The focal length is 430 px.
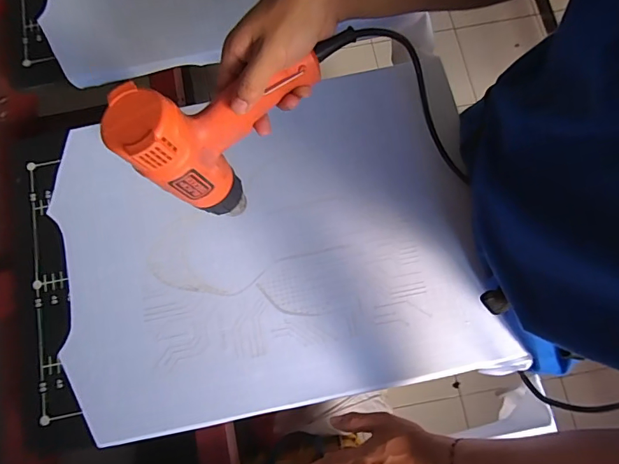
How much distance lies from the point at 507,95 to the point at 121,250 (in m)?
0.469

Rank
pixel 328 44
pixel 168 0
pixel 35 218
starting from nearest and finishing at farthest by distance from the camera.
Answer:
pixel 328 44, pixel 35 218, pixel 168 0

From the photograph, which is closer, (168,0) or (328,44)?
(328,44)

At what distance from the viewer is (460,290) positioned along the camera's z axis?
52.4cm

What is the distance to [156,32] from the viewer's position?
61.4 centimetres

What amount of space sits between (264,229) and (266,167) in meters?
0.081

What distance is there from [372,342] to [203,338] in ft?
0.667

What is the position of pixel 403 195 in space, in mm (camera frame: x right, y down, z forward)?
(120, -47, 551)

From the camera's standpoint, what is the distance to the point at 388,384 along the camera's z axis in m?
0.508

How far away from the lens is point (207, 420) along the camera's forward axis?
19.68 inches

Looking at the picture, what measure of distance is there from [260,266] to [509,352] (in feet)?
1.025

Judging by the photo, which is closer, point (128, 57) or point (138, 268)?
point (138, 268)

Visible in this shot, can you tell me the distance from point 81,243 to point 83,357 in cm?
14.0

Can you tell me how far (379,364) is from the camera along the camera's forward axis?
1.675 ft

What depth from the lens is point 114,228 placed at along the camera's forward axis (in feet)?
1.800

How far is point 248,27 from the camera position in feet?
1.077

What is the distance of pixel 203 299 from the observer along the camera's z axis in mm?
532

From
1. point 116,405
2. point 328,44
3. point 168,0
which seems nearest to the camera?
point 328,44

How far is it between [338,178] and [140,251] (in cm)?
27.0

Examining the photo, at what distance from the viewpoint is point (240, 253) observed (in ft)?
1.772

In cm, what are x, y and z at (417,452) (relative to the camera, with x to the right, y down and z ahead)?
(11.3, 23.1, 45.8)

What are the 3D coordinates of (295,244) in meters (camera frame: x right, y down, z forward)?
(-0.018, 0.016, 0.543)

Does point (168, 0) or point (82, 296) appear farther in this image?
point (168, 0)
